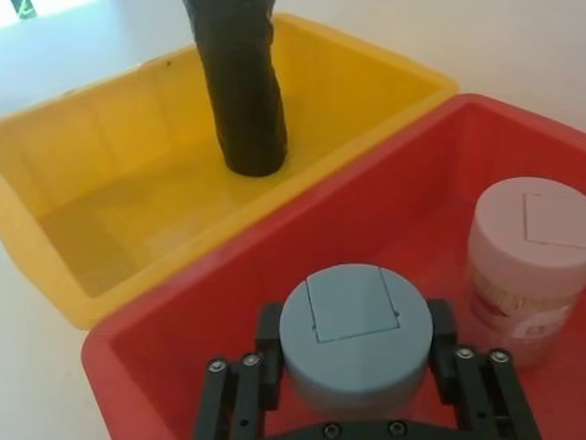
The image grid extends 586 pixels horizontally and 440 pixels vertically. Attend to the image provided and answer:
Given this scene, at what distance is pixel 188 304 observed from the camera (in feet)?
0.702

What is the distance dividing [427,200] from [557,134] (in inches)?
3.54

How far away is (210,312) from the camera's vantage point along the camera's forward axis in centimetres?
22.5

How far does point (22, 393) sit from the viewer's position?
27.2 cm

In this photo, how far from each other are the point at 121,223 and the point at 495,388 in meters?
0.292

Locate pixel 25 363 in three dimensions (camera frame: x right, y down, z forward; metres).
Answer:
(-0.149, 0.080, 0.284)

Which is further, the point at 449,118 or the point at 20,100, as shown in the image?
the point at 20,100

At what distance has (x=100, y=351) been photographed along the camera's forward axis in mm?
187

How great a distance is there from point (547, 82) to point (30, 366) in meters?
0.361

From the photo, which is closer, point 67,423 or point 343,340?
point 343,340

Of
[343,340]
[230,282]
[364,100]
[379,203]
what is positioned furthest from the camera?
[364,100]

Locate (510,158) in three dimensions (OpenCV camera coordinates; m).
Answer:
(0.137, -0.039, 0.295)

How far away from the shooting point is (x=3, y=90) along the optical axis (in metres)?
0.578

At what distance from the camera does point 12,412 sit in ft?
0.871

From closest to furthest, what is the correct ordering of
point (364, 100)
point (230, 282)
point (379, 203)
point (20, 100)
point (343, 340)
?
point (343, 340) < point (230, 282) < point (379, 203) < point (364, 100) < point (20, 100)

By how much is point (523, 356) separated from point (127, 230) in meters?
0.269

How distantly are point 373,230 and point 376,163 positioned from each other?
0.152 feet

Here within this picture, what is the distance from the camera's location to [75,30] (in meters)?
0.665

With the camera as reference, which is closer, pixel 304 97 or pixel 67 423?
pixel 67 423

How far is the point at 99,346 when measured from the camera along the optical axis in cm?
18.9

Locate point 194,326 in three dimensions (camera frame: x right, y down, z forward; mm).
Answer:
(-44, 48, 221)

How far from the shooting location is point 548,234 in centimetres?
18.8

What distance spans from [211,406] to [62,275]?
115mm
